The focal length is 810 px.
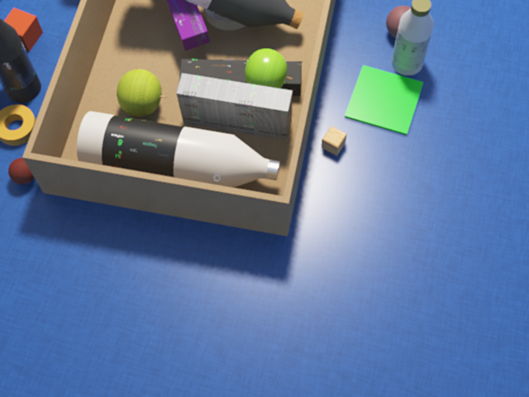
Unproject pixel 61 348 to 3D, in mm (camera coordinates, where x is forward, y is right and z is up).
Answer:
(1194, -299, -221)

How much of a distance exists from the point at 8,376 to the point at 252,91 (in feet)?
1.84

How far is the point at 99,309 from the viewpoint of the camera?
1219 mm

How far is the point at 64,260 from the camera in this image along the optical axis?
49.37 inches

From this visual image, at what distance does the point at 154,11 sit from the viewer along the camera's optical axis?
1.46 m

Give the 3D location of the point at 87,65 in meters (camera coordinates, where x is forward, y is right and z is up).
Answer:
(1.378, -0.302, 0.226)

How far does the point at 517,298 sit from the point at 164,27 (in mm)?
752

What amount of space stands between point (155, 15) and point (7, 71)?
0.970ft

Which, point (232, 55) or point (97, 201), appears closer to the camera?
point (97, 201)

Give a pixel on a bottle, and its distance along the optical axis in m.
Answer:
(412,38), 1.301 m

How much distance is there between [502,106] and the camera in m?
1.36

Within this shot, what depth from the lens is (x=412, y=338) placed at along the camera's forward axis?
1193 millimetres

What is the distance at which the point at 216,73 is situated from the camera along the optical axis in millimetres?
1353

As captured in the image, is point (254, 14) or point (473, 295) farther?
point (254, 14)

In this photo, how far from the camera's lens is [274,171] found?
124.9 centimetres

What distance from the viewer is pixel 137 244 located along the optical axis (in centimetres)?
126.4

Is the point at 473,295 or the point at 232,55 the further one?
the point at 232,55

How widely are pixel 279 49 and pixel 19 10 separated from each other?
1.501ft
